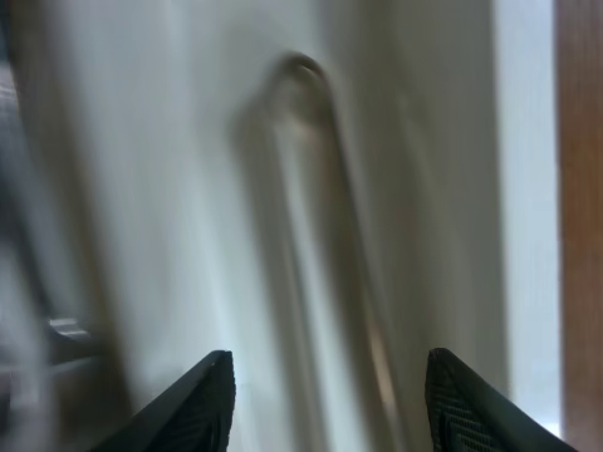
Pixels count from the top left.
depth from camera for the tray wall at pixel 526,188
In cm, please. 15.3cm
depth from camera for the spot at 332,96
In cm, please. 14.6cm
depth from camera for the spot at 195,202
In cm, please. 15.0cm
